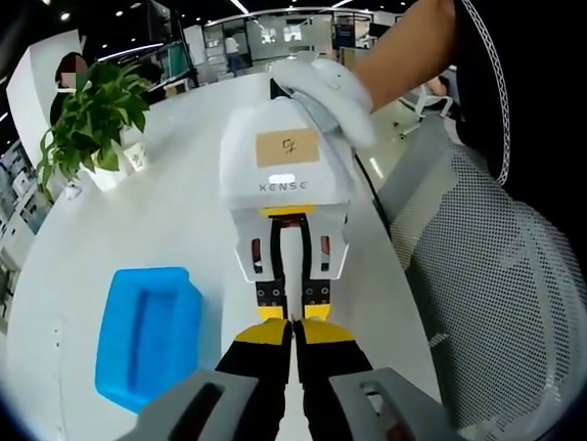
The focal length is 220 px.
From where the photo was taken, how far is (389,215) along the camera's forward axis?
1.027 ft

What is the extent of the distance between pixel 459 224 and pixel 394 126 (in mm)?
2410

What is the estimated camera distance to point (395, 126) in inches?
83.66

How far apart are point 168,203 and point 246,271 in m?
0.30

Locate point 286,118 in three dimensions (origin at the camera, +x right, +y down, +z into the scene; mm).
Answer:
(-3, -44, 85)

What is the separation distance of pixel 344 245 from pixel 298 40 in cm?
595.1

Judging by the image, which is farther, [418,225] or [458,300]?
[418,225]

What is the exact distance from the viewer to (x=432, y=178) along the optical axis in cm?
23.7

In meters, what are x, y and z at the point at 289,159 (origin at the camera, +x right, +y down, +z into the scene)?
(-0.001, -0.024, 0.083)

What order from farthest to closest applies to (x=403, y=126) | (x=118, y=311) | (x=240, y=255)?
1. (x=403, y=126)
2. (x=118, y=311)
3. (x=240, y=255)

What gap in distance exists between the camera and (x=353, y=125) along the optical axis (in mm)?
84

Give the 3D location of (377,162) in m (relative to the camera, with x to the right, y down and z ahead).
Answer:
(0.714, -0.494, 1.687)

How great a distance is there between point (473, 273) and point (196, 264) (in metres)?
0.34

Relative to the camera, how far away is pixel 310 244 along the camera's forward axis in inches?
6.18

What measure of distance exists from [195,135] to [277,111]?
60.3 cm

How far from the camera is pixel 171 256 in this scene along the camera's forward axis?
28.1cm

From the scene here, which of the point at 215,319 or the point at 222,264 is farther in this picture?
the point at 222,264

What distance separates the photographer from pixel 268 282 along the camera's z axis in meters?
0.16

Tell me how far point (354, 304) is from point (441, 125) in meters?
0.24

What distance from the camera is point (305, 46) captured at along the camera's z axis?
4.13 metres

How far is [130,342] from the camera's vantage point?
0.602ft

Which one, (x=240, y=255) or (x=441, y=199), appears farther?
(x=441, y=199)

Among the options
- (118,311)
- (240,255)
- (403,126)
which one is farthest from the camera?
(403,126)
